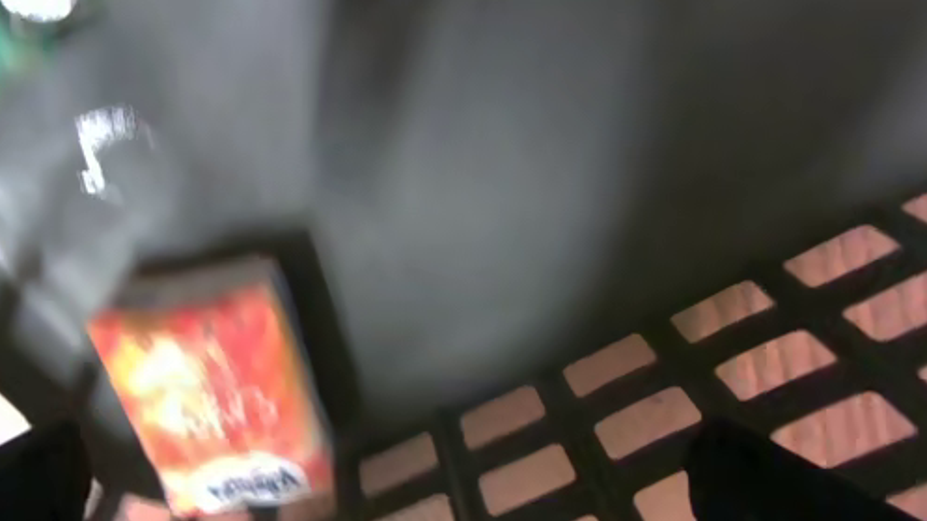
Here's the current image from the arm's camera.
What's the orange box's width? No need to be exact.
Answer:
around 0.05 metres
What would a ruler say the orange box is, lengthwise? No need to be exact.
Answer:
around 0.07 metres
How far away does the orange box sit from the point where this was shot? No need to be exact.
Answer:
around 0.17 metres
